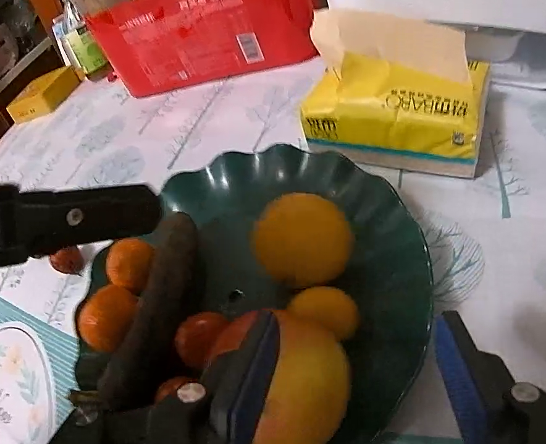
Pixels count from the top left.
Q1. What's the length of the vector from the green scalloped plate at 405,228 to the surface at 175,216, in cm? A rough figure will do.
A1. roughly 15 centimetres

Q2. What's the z-distance of the green scalloped plate at 405,228 from the camera, in cm? A rough figure will do.
A2. roughly 21 centimetres

Q3. What is the depth value of the surface at 175,216, in cm? A rough figure will do.
A3. roughly 26 centimetres

Q4. What's the range from the camera to the surface at 310,308, in cm? A rough figure will do.
A4. roughly 19 centimetres

Q5. How far away from the viewer does the surface at 480,421 sit, in cm? A rough figure will do.
A5. roughly 6 centimetres

Q6. Kindly provide the distance between the surface at 480,421 and the surface at 57,308. Use cm. A rough figure will do.
A6. roughly 34 centimetres

